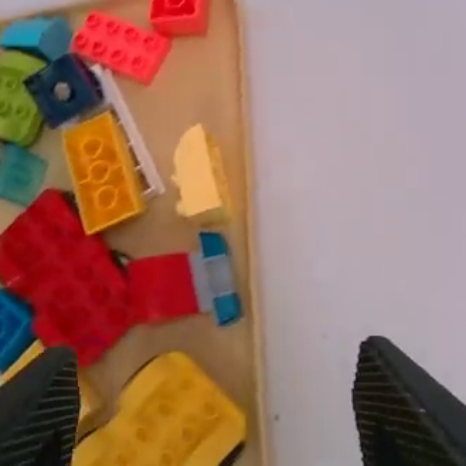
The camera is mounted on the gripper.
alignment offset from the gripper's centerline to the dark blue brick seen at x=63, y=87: Left by 8.8 centimeters, then down by 2.4 centimeters.
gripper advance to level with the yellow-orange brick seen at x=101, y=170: 20.7 centimeters.
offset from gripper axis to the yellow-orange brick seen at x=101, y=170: Left by 6.4 centimeters, then down by 6.3 centimeters.
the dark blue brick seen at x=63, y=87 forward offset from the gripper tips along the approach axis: 23.7 centimeters.
